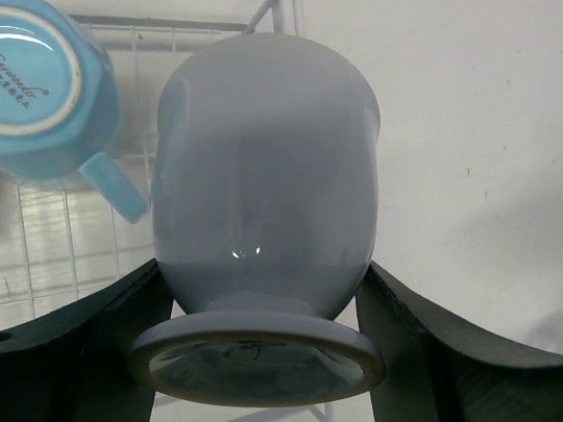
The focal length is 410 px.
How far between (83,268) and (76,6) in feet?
0.630

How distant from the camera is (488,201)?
455mm

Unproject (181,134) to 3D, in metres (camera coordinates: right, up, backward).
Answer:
(-0.030, 0.023, -0.123)

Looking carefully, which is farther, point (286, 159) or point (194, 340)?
point (286, 159)

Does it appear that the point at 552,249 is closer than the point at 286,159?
No

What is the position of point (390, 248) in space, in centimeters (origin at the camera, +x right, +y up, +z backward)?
(10.9, -3.7, -40.6)

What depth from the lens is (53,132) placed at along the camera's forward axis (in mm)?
156

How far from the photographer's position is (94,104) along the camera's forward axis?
0.537 ft

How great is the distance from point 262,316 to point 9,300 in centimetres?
27.4

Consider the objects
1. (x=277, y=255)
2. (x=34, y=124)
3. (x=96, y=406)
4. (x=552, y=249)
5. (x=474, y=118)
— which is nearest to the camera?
(x=96, y=406)

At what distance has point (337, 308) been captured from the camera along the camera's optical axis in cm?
11.4

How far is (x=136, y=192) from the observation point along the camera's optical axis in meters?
0.220

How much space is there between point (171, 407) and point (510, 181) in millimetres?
428

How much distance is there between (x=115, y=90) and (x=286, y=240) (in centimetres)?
12.4

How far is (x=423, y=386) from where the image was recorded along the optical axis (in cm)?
7.6

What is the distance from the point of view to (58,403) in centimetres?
7.1

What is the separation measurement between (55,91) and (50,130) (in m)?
0.015

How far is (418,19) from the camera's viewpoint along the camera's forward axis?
1.360ft

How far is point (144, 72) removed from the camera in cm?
31.6

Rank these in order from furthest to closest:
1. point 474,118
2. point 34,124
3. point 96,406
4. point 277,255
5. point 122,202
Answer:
1. point 474,118
2. point 122,202
3. point 34,124
4. point 277,255
5. point 96,406

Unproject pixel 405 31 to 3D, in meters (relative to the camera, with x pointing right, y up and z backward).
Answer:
(0.124, 0.180, -0.408)

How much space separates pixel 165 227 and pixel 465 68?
42.8 centimetres

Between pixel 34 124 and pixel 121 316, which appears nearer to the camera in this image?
pixel 121 316
